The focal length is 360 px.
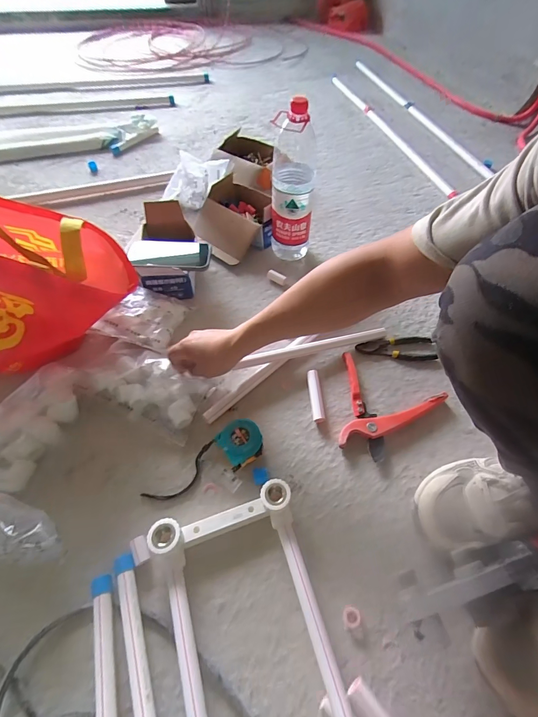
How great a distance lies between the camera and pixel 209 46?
1628 mm

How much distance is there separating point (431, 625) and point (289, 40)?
7.638 feet

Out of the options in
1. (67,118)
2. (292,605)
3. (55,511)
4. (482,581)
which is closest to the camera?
(482,581)

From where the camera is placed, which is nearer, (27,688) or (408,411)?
(27,688)

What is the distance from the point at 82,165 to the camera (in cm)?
107.7

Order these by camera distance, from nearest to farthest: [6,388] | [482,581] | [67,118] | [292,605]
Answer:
1. [482,581]
2. [292,605]
3. [6,388]
4. [67,118]

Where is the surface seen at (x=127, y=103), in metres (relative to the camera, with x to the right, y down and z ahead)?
(-0.506, -0.924, 1.286)

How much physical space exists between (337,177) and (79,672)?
1171 mm

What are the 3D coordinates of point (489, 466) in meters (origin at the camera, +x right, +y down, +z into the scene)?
(0.323, 0.156, 0.507)

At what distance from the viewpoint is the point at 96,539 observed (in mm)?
519

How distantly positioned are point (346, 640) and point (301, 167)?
0.78 meters

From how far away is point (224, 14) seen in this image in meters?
1.79

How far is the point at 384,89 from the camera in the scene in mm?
1361

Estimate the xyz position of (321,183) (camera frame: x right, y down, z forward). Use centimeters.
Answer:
(15.9, -51.7, 102.2)

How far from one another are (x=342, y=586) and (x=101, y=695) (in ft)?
0.96

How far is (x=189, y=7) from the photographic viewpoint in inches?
69.11

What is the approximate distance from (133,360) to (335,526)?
0.43 m

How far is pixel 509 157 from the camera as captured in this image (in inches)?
44.89

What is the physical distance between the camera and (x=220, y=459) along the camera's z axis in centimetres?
55.8

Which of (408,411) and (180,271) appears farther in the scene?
(180,271)

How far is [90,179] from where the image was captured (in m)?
1.05

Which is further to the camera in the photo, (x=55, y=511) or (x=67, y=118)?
(x=67, y=118)

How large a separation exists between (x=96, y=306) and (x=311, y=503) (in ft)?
1.48
